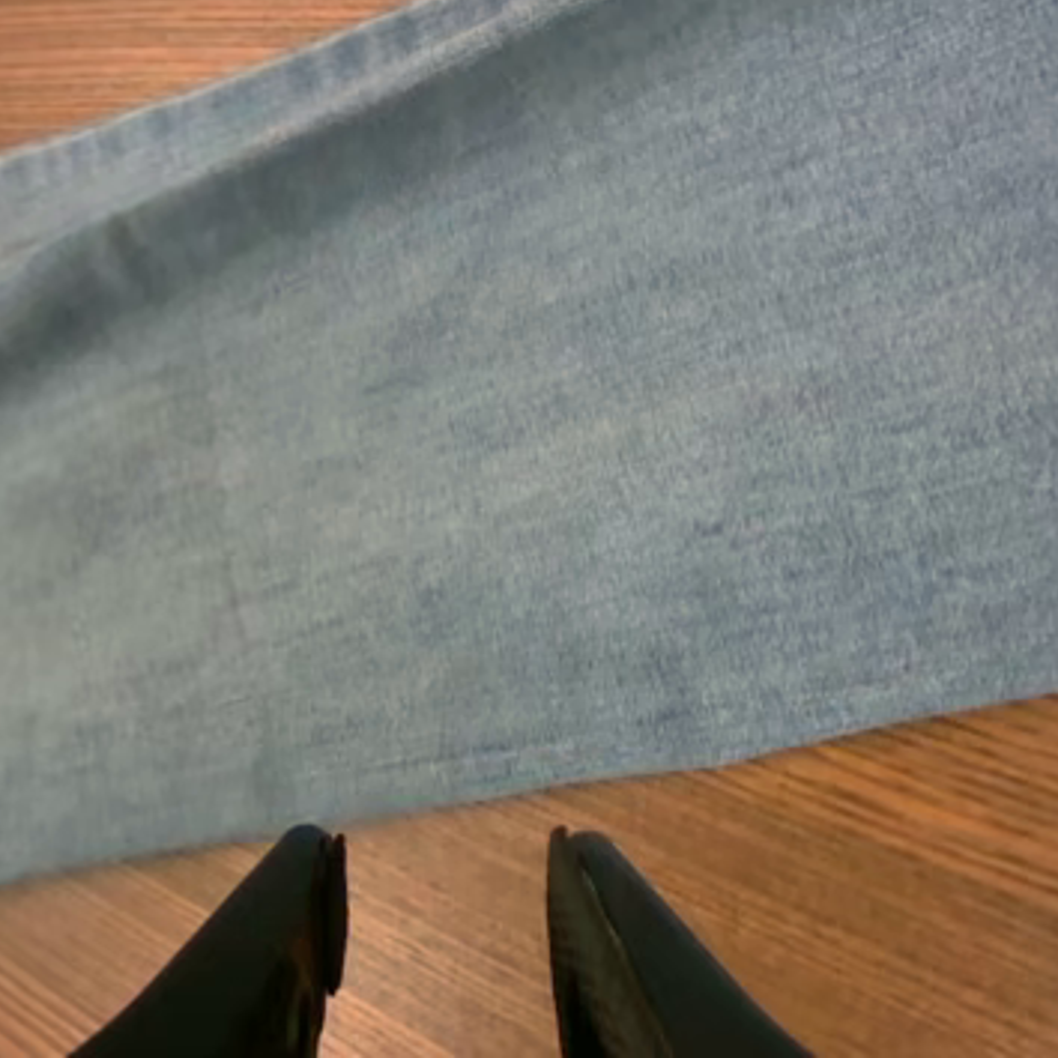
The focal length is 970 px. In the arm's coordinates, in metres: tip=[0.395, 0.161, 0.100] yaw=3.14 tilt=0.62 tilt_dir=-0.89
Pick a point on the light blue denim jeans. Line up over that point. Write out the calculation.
Light blue denim jeans: at (664, 375)
Where the gripper would land: (675, 709)
Offset right in the picture: about -0.002 m
Offset up in the picture: about 0.069 m
Picture right, in the arm's axes = (cos(yaw), sin(yaw)) = (cos(3.14), sin(3.14)) = (-1.000, 0.002)
Picture up, in the arm's axes = (-sin(yaw), cos(yaw)) = (-0.002, -1.000)
Move = offset right * picture right + offset up * picture up = -0.002 * (-1.000, 0.002) + 0.069 * (-0.002, -1.000) = (0.002, -0.069) m
Target = tip + move = (0.395, 0.161) + (0.002, -0.069) = (0.397, 0.092) m
Length of the move = sqrt(0.002^2 + (-0.069)^2) = 0.069 m
Lined up already (within 0.02 m)? 0.069 >= 0.02, so no
